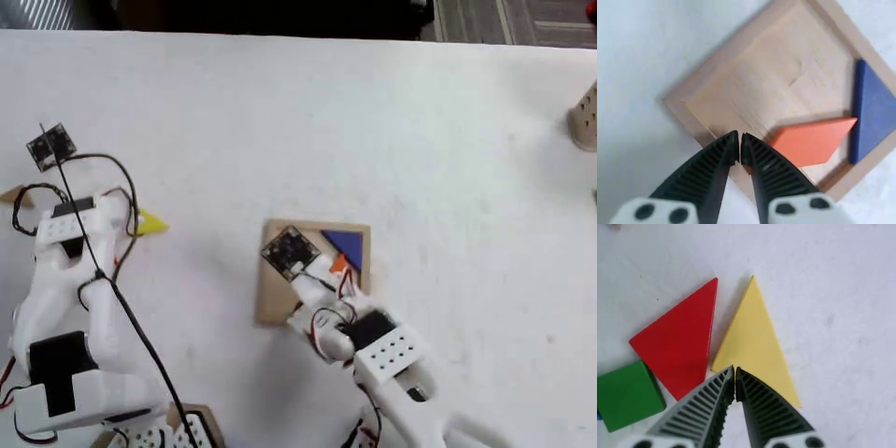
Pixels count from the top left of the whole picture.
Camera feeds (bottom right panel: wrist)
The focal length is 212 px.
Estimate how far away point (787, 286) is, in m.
0.138
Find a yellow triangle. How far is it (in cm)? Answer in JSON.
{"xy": [753, 350], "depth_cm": 13.1}
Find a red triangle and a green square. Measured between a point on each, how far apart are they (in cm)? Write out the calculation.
Red triangle: pixel (678, 348), depth ≈ 12.7 cm
Green square: pixel (624, 394), depth ≈ 12.2 cm
Gap across the image ≈ 3.9 cm
Depth gap = 12.7 - 12.2 = 0.5 cm
Distance = sqrt(gap across the image^2 + depth gap^2) = sqrt(3.9^2 + 0.5^2) = 3.9 cm
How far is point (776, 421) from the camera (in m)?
0.086
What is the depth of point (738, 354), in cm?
13.0
